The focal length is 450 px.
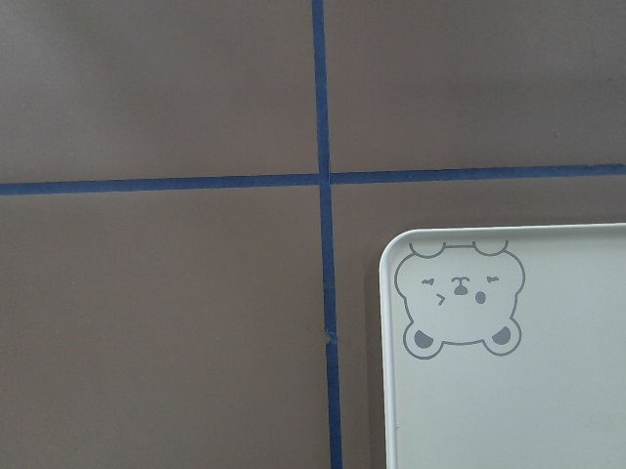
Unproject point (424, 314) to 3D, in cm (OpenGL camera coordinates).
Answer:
(9.4, -6.6, -38.9)

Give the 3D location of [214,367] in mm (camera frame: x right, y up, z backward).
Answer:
(-83, -110, -381)

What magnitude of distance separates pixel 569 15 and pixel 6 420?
599mm

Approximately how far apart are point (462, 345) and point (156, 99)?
336 millimetres

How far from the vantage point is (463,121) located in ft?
1.31

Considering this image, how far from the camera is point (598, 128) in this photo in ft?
1.32

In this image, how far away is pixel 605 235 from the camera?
398 millimetres

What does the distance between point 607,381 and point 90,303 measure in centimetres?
44.7

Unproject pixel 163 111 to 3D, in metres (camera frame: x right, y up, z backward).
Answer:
(-0.128, 0.107, -0.389)

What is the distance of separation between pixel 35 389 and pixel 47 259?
0.354 feet

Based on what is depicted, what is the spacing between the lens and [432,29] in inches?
15.77

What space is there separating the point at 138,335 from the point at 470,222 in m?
0.30

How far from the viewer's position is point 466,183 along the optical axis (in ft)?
1.30

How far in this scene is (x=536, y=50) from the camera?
40.4 cm

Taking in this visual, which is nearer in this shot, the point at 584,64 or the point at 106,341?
the point at 106,341

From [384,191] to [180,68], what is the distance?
0.20 m

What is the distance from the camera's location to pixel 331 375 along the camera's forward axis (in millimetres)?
385

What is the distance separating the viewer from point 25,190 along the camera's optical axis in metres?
0.38

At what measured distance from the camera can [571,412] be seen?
390 millimetres
